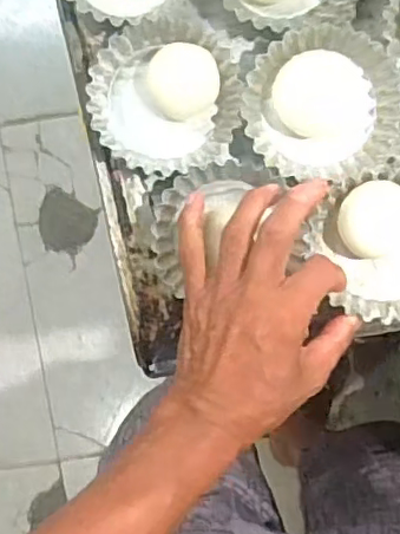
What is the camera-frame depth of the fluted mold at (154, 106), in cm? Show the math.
Opposite edges: (165, 18), (165, 177)
Actual size across the view: about 10.8 cm
Size in pixels = 177 - 18 = 159 px
Focal length: about 680 px
Depth = focal length * actual size / size in pixels = 680 * 10.8 / 159 = 46.2 cm
